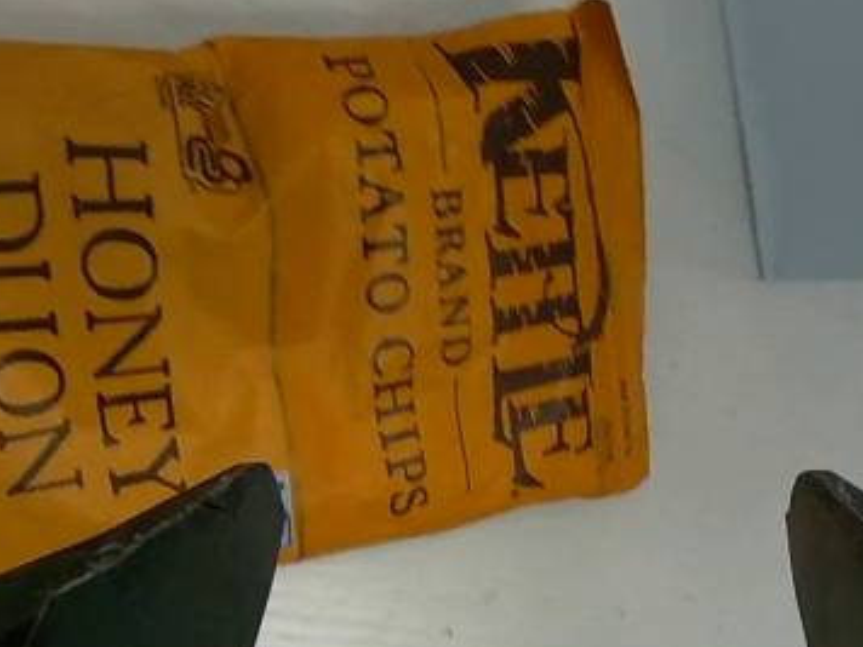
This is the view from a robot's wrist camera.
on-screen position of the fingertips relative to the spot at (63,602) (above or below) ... above
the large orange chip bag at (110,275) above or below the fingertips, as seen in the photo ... above
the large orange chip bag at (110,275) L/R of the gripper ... left
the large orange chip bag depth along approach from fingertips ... 7.8 centimetres
